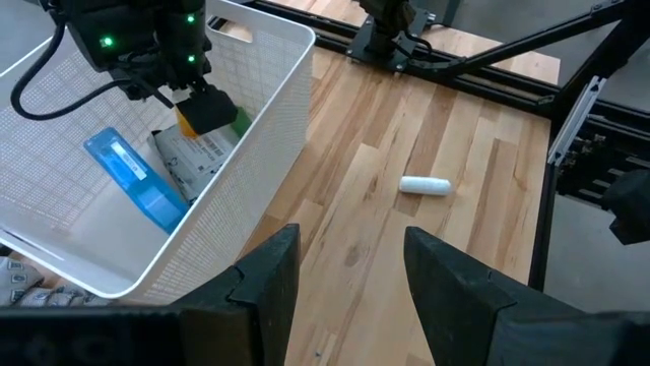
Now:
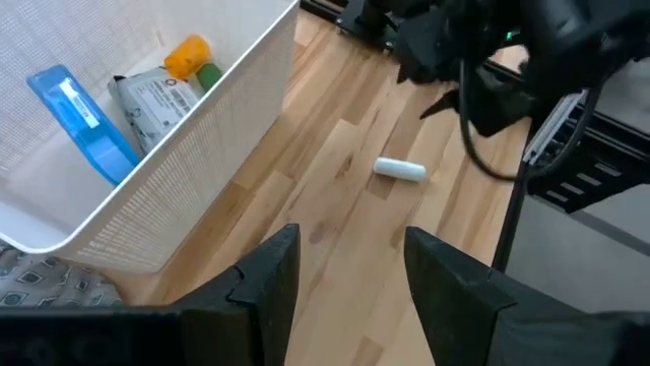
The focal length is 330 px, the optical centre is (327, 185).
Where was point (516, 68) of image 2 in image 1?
[528, 73]
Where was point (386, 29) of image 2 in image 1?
[395, 53]
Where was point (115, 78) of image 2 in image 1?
[152, 133]
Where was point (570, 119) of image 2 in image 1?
[591, 116]
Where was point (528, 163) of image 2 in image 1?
[553, 164]
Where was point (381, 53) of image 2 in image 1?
[392, 76]
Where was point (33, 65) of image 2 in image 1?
[85, 130]
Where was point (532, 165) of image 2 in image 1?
[558, 166]
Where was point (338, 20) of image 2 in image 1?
[348, 51]
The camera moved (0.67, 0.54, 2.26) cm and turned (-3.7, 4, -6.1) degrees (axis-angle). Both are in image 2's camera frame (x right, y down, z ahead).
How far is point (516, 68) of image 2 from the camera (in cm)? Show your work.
Match in image 1: (528, 73)
Lens distortion: small
With the camera's turn undone = (528, 73) rotated by (3.7, -4, 6.1) degrees = (513, 74)
Disparity in y = 74 - 68 = 6 px, too small to triangulate
Estimated depth: about 68.4 cm
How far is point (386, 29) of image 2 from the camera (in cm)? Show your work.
Match in image 1: (395, 53)
Lens distortion: small
With the camera's turn undone = (395, 53) rotated by (3.7, -4, 6.1) degrees = (388, 37)
Disparity in y = 37 - 29 = 8 px, too small to triangulate
Estimated depth: about 64.4 cm
